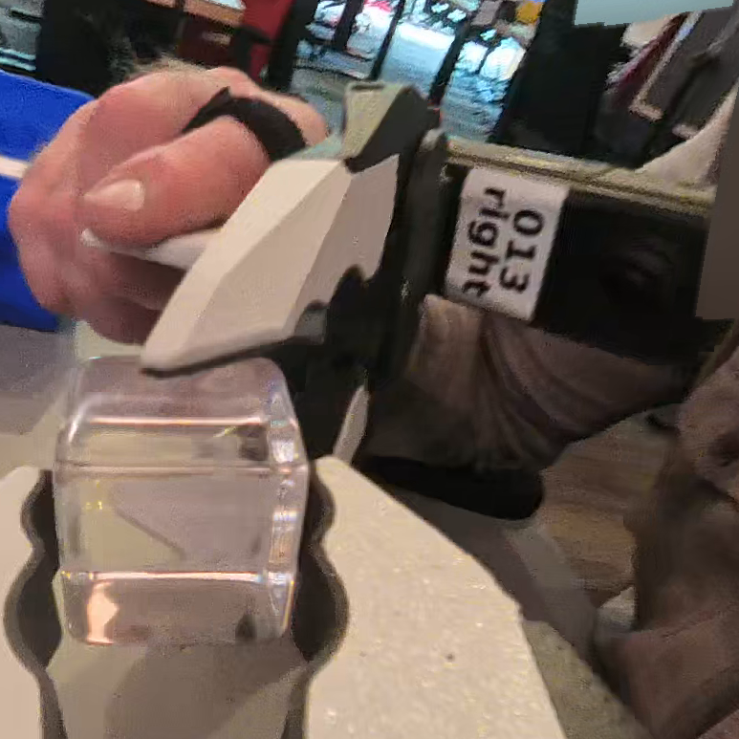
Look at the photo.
Could you tell me how far apart point [630, 281] and point [262, 303] really are in centimetres? Answer: approx. 13.5 cm
What is the distance between point [195, 355] and point [424, 568], measured point to point in centimetres? Answer: approx. 4.9 cm
Does point [262, 303] lie farther from the camera than point [452, 723]? Answer: yes
